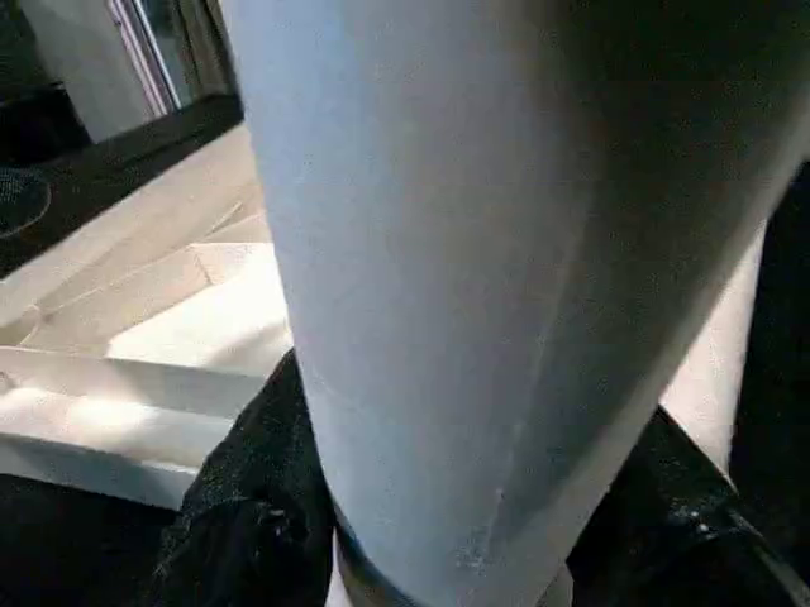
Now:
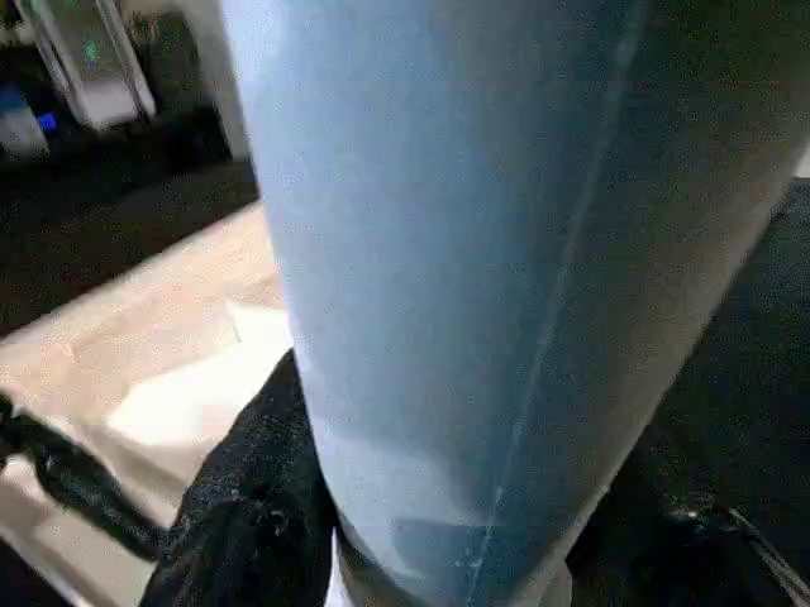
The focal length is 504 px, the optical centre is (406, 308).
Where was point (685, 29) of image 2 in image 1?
on the gripper
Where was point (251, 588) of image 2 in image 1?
on the gripper
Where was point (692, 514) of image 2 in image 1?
on the gripper
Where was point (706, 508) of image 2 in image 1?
on the gripper
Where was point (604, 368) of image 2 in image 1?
on the gripper
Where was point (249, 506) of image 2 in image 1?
on the gripper
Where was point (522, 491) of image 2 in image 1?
on the gripper
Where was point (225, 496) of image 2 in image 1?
on the gripper
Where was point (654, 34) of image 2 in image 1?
on the gripper
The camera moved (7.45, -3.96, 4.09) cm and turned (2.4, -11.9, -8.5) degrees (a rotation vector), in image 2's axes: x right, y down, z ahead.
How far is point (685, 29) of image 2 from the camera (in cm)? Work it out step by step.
Same point in image 1: it moves with the camera, so can't triangulate
Estimated depth ≈ 3.3 cm
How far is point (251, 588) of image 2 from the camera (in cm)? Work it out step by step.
Same point in image 1: it moves with the camera, so can't triangulate
Estimated depth ≈ 6.1 cm
